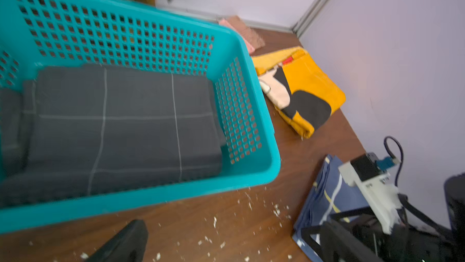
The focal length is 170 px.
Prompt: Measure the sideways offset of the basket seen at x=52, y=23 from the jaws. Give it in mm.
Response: Left 236 millimeters.

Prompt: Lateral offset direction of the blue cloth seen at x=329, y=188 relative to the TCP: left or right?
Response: Right.

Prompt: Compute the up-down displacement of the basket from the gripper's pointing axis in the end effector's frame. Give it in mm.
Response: Up 87 millimeters.

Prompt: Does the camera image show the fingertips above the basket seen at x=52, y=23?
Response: No.

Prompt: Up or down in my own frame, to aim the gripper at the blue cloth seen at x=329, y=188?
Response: Down.

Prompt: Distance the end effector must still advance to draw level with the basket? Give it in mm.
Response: Approx. 190 millimeters.

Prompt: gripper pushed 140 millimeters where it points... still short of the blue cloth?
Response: Yes.

